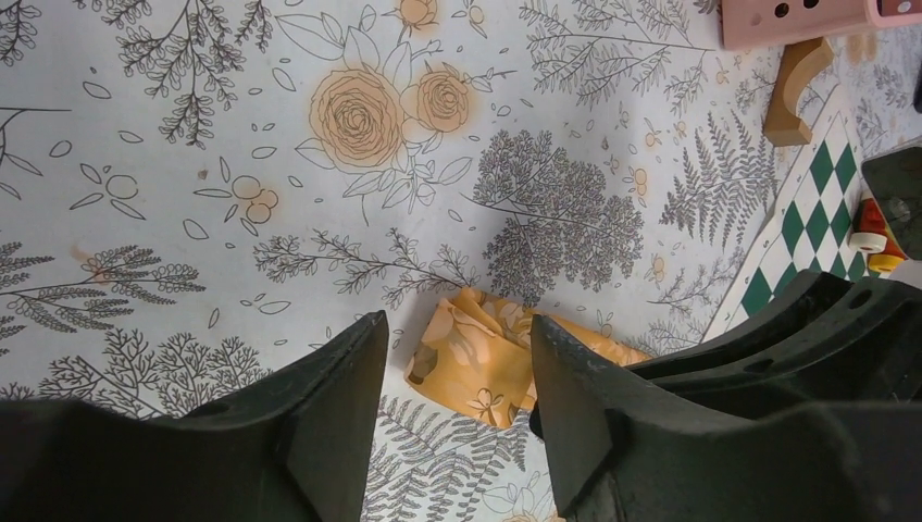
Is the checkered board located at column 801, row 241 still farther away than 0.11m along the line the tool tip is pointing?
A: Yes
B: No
A: Yes

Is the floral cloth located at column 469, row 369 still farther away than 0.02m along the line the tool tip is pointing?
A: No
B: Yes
A: No

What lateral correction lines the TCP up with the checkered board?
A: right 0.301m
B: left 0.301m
A: right 0.301m

